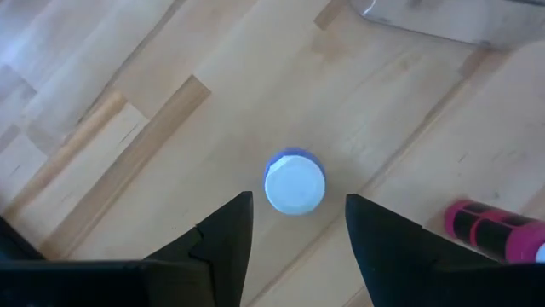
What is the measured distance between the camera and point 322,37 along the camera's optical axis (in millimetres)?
219

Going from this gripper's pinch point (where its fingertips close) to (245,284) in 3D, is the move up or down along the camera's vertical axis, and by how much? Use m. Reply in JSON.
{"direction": "down", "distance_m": 0.086}

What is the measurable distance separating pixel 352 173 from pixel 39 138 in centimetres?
26.3

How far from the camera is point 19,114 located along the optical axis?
0.232m

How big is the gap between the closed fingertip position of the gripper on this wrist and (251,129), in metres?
0.125

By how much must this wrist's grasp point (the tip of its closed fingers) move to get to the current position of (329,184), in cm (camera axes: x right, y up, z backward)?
(3.4, -0.4, -11.2)

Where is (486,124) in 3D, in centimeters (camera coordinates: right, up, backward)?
(16.6, 2.5, -21.4)

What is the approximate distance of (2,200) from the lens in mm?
234

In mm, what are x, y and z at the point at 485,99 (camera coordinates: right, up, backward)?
(165, 44, -213)

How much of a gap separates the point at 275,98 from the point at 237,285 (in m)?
0.166

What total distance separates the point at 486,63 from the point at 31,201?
389 millimetres

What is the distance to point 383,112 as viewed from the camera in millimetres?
218

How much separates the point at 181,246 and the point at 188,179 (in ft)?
0.558

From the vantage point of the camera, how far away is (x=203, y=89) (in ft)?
0.737

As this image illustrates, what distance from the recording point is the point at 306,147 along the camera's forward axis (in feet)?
0.727

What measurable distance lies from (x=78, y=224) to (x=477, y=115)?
337mm

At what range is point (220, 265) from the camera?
0.210ft

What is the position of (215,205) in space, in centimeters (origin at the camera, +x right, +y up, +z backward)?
(-4.8, -4.1, -22.7)

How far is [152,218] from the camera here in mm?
228

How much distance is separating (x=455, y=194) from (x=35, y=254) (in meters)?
0.349

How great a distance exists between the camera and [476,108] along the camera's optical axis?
0.701 ft

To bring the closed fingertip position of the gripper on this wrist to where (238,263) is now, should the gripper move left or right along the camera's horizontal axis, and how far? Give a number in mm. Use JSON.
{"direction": "left", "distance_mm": 21}
